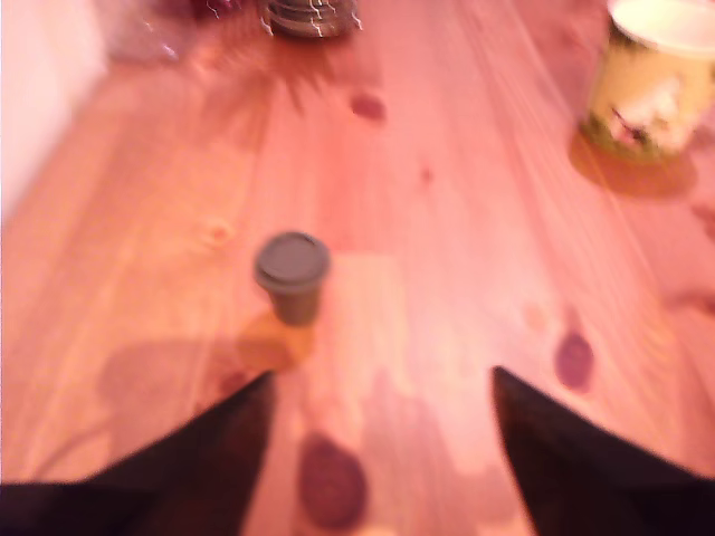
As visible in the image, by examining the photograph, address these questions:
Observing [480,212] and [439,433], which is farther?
[480,212]

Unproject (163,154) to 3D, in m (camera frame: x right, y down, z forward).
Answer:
(-0.135, -0.081, 0.347)

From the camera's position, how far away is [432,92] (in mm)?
404

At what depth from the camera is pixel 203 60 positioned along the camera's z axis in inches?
17.06

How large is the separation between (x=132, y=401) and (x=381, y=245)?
0.151 meters

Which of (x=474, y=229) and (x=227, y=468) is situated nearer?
(x=227, y=468)

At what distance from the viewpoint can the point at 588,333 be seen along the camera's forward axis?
25.2 cm

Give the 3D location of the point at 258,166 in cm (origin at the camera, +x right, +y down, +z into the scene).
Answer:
(-6.9, -7.1, 34.0)

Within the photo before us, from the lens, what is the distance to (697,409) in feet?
0.739

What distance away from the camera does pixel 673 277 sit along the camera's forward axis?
27.7 cm

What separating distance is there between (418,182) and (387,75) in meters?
0.140

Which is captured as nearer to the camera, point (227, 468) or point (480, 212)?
point (227, 468)

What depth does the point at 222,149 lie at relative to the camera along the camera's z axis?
0.353 m

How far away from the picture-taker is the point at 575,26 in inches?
19.04

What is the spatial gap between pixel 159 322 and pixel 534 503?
0.207 m

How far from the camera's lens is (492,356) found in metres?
0.243

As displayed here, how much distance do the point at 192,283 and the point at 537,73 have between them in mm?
331

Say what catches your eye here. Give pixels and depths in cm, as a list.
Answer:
- coffee cup (650, 85): 30.5 cm
- coffee capsule (292, 276): 22.1 cm
